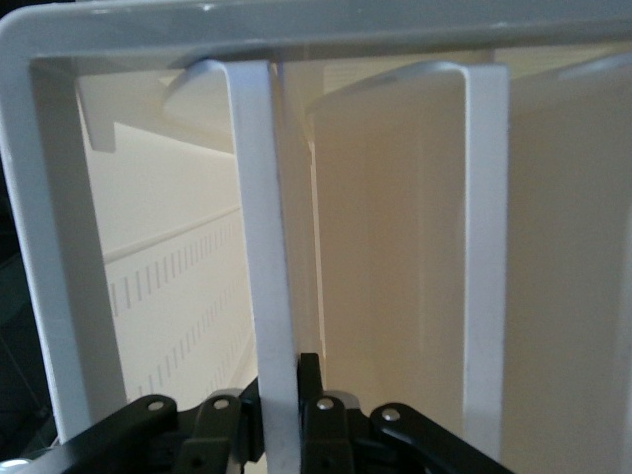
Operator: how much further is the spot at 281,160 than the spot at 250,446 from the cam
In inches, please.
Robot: About 0.9 inches further away.
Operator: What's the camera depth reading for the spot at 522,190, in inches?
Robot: Approximately 7.6 inches.
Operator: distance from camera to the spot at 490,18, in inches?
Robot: 4.0 inches or so.
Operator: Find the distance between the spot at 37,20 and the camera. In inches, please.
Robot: 4.0 inches, roughly.
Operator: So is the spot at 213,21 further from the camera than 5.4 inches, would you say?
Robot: No
